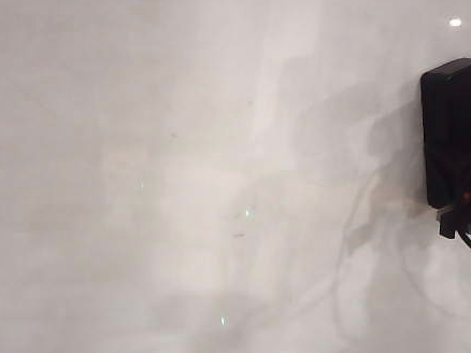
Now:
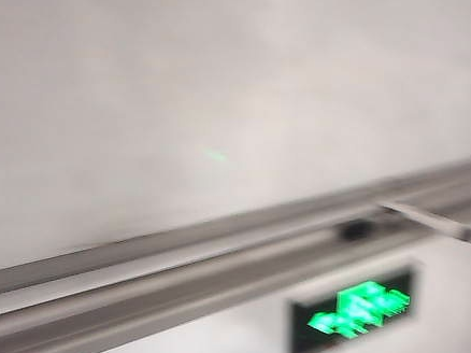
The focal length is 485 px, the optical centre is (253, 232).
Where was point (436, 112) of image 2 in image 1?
[448, 352]
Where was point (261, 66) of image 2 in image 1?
[298, 329]
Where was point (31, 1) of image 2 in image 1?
[107, 300]
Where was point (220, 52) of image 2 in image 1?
[264, 322]
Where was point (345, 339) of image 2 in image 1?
out of view
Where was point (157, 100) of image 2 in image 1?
out of view
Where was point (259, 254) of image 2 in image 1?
out of view
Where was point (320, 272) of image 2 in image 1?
out of view
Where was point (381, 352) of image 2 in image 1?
out of view
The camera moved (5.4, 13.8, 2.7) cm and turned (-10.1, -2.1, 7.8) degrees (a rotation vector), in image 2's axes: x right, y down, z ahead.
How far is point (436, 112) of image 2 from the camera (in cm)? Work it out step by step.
Same point in image 1: (448, 352)
Lens distortion: small
With the camera's turn undone = (448, 352) rotated by (10.1, 2.1, -7.8) degrees = (473, 237)
Shift in y = 237 − 112 = 125 px
Pixels from centre = 237 − 232 = 5 px
Depth = (focal length × move down − pixels from centre × move ahead) / shift = (485 × 13.8 − 5 × 2.7) / 125 = (6693 − 13.5) / 125 = 6679.5 / 125 = 53.4 cm
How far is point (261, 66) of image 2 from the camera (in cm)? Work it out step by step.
Same point in image 1: (298, 329)
Lens distortion: small
With the camera's turn undone = (298, 329) rotated by (10.1, 2.1, -7.8) degrees = (322, 235)
Shift in y = 235 − 66 = 169 px
Pixels from centre = 235 − 232 = 3 px
Depth = (focal length × move down − pixels from centre × move ahead) / shift = (485 × 13.8 − 3 × 2.7) / 169 = (6693 − 8.1) / 169 = 6684.9 / 169 = 39.6 cm
